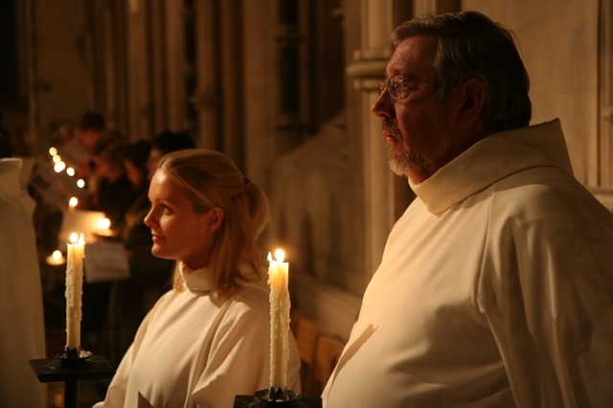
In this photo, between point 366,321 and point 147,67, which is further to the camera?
point 147,67

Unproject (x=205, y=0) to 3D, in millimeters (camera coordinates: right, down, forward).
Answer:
(-909, -1830, 10133)

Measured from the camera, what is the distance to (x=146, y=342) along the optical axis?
3.66 m

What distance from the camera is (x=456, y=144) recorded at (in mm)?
2629

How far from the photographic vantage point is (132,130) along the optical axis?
18.3 metres

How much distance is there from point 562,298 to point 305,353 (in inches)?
143

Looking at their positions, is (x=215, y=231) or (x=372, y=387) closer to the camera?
(x=372, y=387)

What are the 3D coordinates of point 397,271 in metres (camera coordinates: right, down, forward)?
(0.22, 0.16, 2.72)

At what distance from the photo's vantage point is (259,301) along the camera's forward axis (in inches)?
134

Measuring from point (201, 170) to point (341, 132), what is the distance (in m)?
4.46

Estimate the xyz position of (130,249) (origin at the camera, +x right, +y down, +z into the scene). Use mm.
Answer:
(-1049, 271, 6723)

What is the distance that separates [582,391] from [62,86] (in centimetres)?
2485

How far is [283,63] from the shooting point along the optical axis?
870 centimetres

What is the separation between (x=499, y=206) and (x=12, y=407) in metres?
2.91

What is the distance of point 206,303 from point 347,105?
3.67 meters

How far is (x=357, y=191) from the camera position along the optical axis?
671cm

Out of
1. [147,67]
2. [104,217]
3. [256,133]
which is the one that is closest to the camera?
[104,217]

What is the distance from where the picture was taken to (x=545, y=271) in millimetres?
2250

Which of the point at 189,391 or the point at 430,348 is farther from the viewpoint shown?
the point at 189,391

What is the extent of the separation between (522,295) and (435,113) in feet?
1.75

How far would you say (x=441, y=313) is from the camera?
2434mm

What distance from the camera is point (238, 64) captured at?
31.8ft

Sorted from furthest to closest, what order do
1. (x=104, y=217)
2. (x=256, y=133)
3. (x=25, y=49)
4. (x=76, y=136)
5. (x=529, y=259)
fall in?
1. (x=25, y=49)
2. (x=76, y=136)
3. (x=256, y=133)
4. (x=104, y=217)
5. (x=529, y=259)
